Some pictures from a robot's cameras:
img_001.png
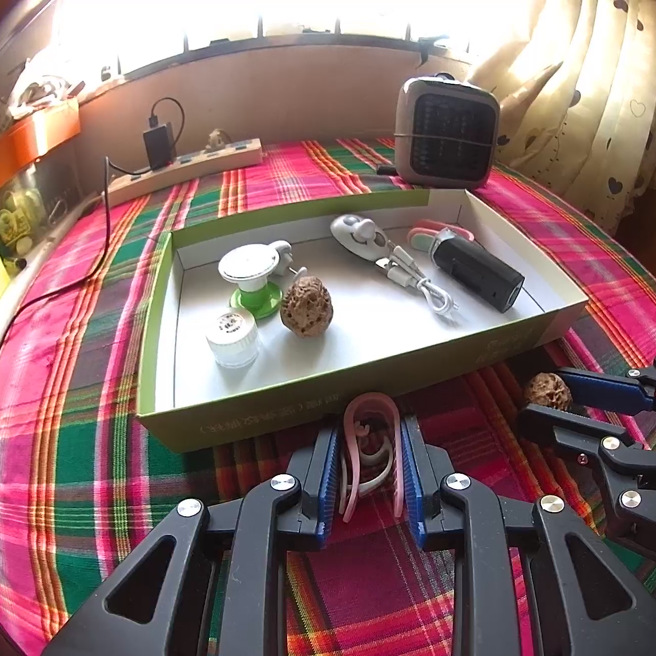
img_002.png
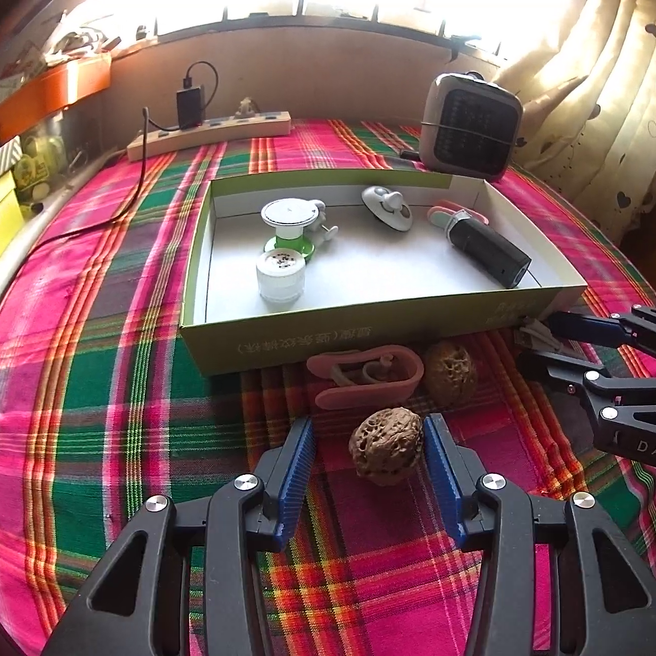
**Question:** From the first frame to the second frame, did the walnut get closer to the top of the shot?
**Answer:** no

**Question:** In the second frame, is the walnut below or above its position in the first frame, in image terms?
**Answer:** below

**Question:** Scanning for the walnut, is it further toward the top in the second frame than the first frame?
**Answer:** no

